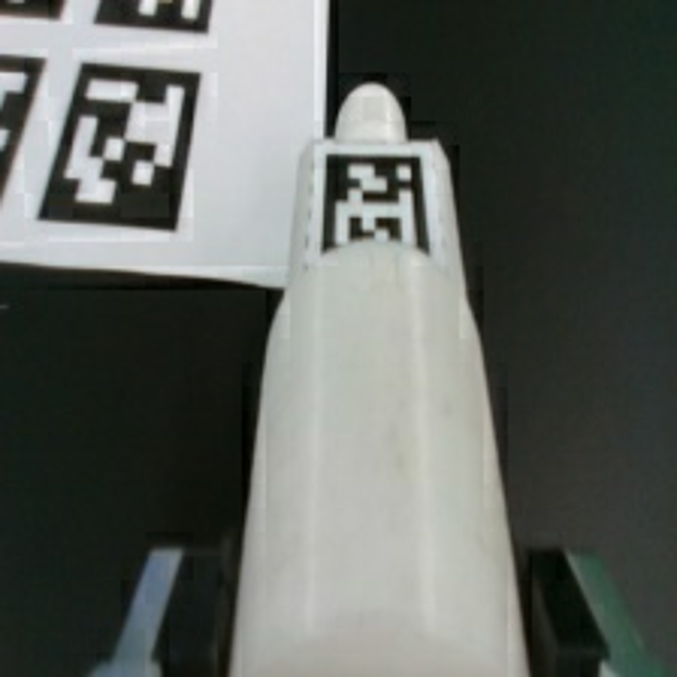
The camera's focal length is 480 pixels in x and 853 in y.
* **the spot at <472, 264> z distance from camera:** 164 millimeters
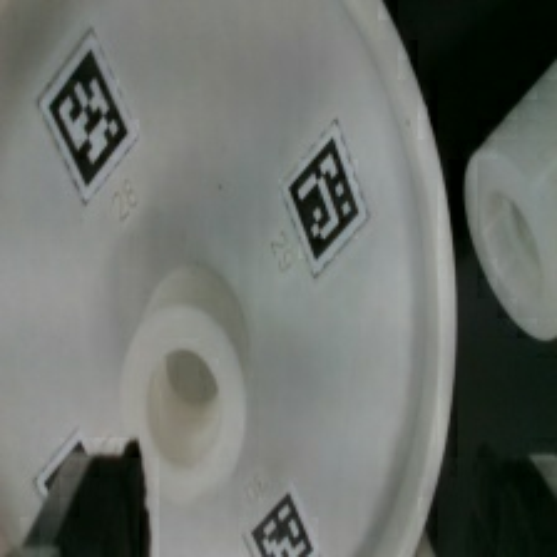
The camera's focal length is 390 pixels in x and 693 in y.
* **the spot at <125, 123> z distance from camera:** 143 millimeters
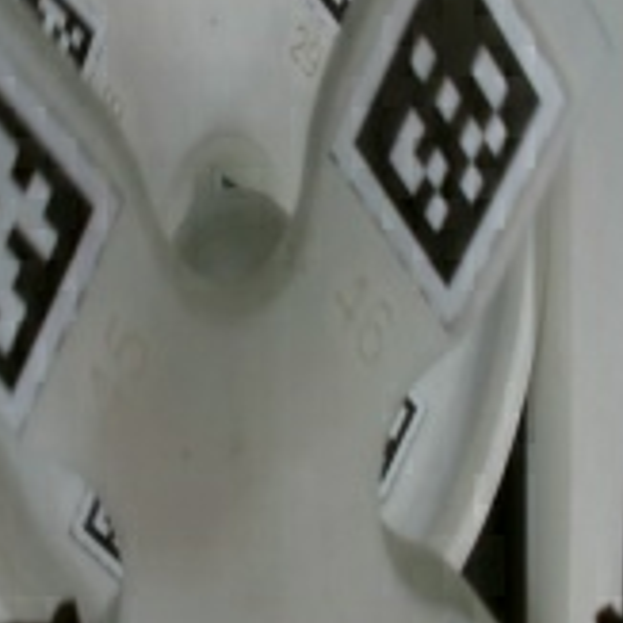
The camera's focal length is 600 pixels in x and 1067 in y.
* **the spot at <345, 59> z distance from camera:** 85 millimeters
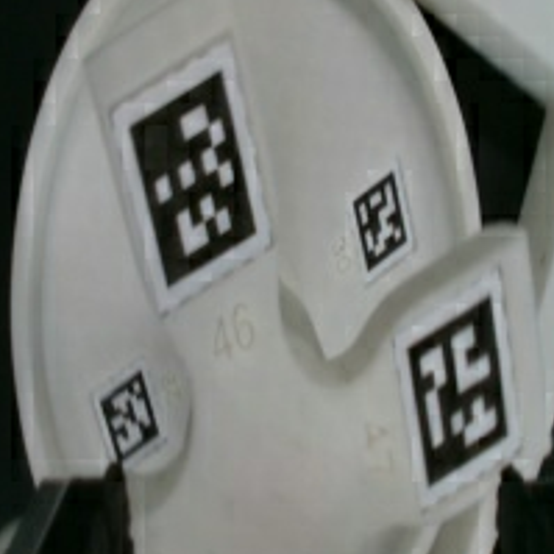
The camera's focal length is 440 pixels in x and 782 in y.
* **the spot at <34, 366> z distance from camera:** 189 millimeters
